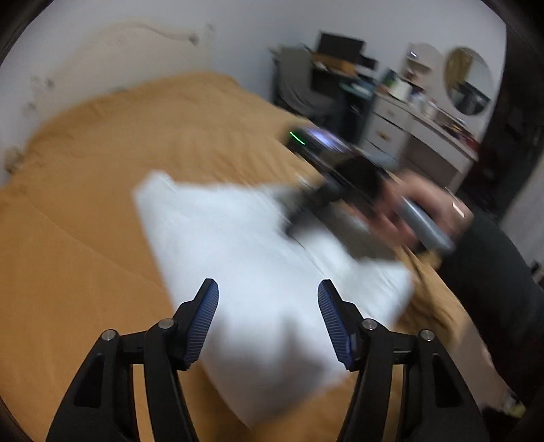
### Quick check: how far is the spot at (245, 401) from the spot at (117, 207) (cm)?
48.6 centimeters

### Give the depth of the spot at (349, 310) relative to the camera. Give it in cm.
8.6 centimeters

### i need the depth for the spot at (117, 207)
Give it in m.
0.413 meters

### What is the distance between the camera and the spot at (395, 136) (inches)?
45.3 inches

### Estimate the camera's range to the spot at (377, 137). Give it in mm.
1274 millimeters

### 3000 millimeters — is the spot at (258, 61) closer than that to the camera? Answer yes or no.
yes

